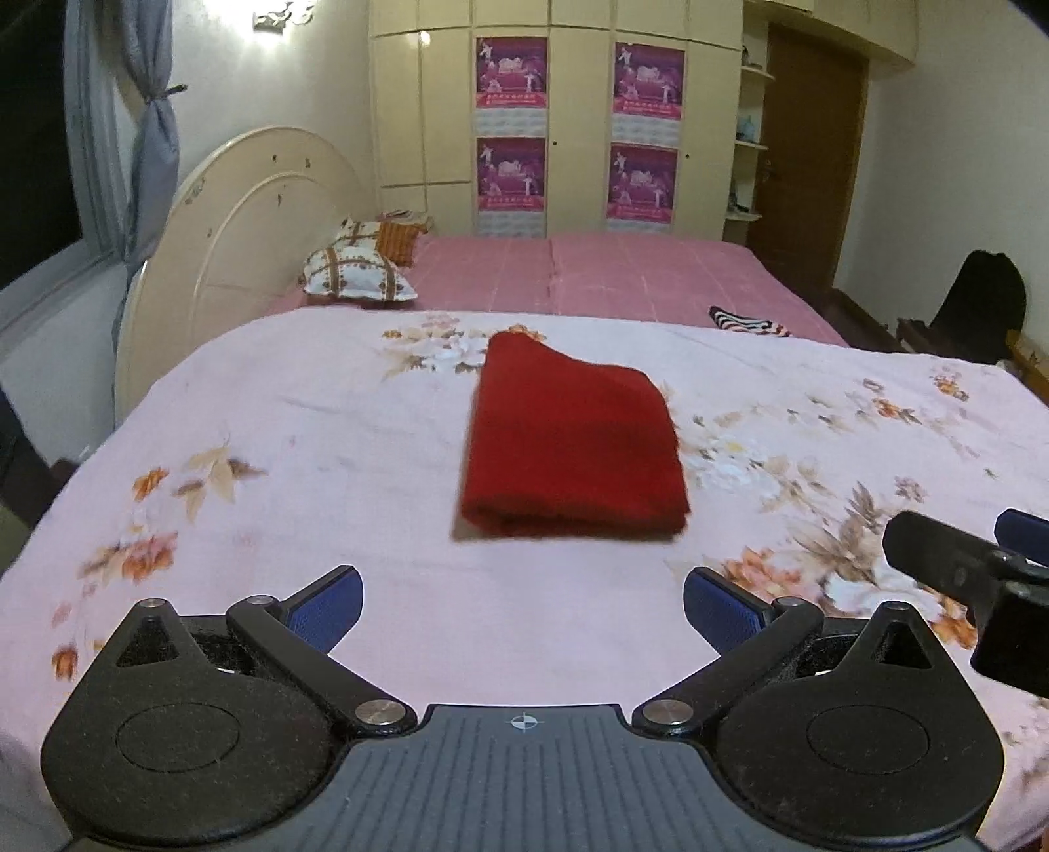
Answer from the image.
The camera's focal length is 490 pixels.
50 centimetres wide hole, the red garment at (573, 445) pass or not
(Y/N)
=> Y
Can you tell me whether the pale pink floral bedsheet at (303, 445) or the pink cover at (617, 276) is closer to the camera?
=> the pale pink floral bedsheet
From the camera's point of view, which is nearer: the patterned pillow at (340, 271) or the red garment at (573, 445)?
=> the red garment
